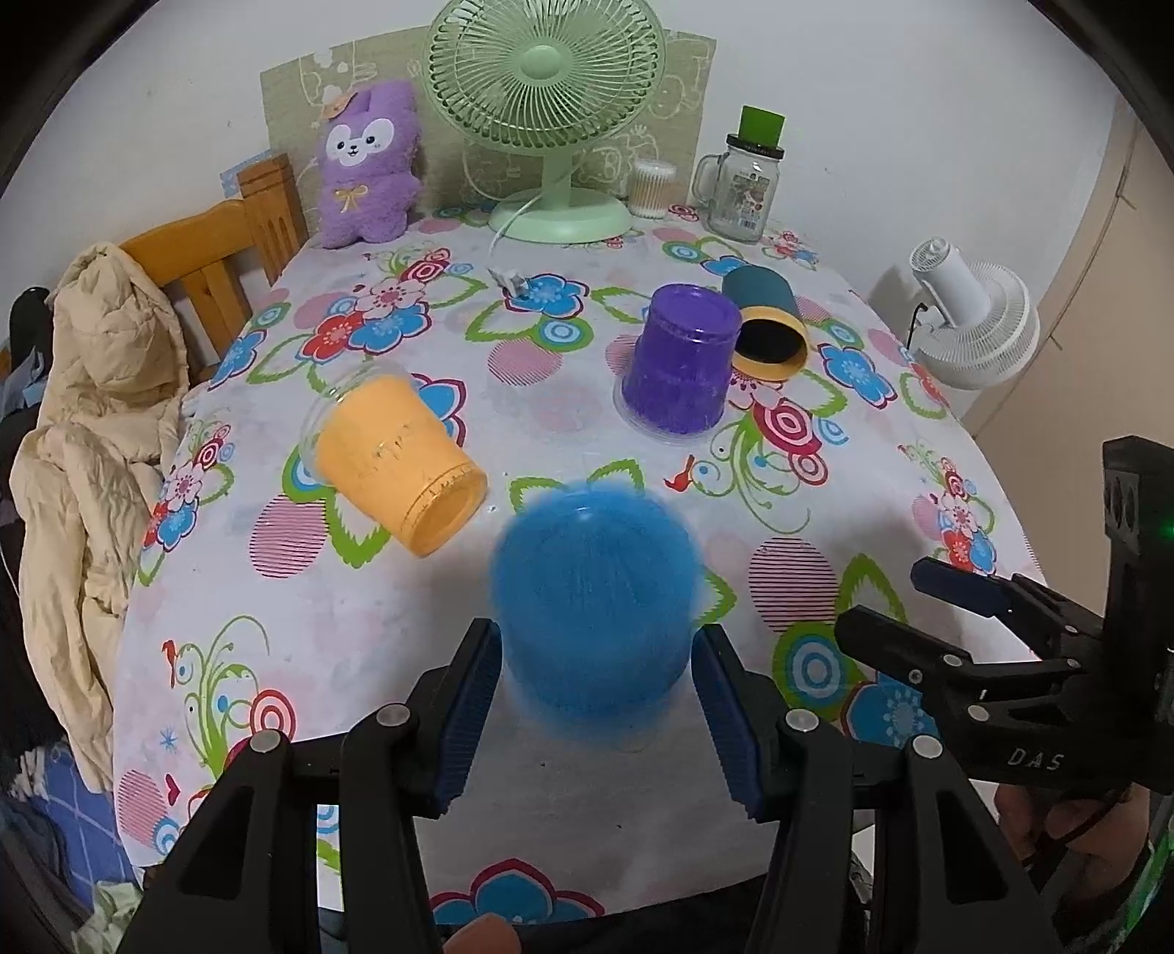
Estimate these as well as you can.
Query: Please estimate how far the orange cup @ (373, 439) lies from the purple cup @ (679, 376).
Result: 16.4 cm
Query: Edge to edge, how wide is the purple cup @ (679, 376)?
Result: 5.7 cm
Query: Which is more close to camera, the orange cup @ (373, 439) or the purple cup @ (679, 376)?
Result: The orange cup
